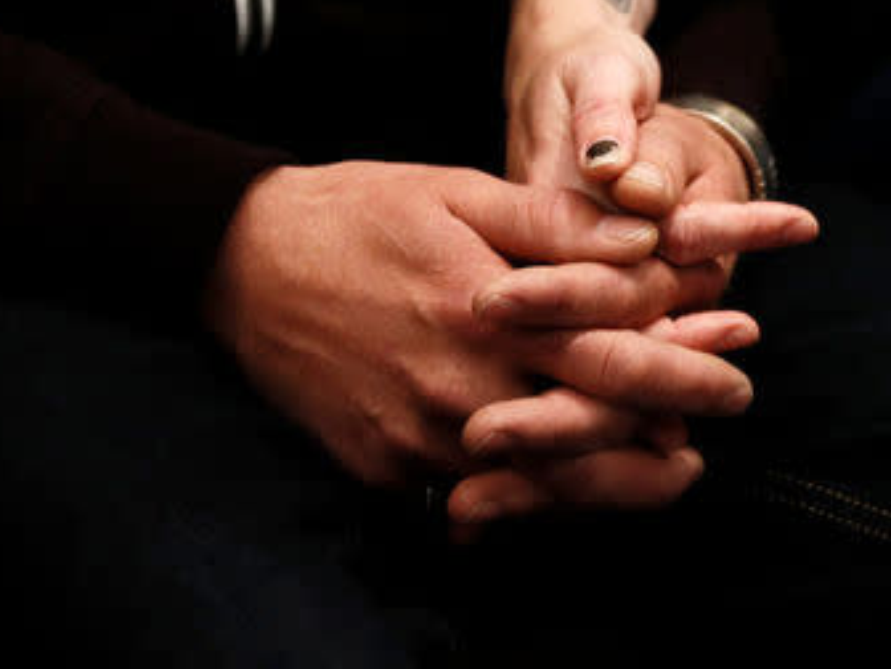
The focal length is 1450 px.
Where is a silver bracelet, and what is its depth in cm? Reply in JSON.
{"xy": [738, 139], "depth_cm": 47.7}
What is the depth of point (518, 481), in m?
0.397
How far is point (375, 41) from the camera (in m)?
0.488
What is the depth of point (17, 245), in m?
0.399
